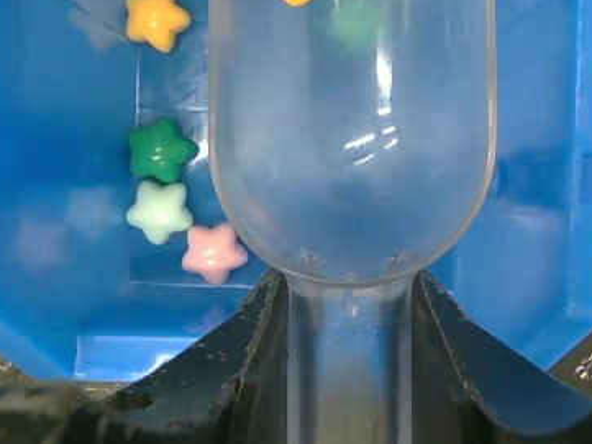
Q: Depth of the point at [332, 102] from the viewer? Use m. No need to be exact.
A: Maybe 0.12 m.
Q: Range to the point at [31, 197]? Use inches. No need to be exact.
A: The point at [31, 197] sits about 7 in away.
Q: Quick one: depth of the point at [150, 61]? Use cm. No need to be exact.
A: It's roughly 25 cm from the lens.
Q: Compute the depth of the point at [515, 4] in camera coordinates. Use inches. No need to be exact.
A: About 7 in from the camera.
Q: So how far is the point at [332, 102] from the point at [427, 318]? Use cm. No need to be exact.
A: My estimate is 4 cm.
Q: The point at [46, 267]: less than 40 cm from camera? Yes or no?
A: Yes
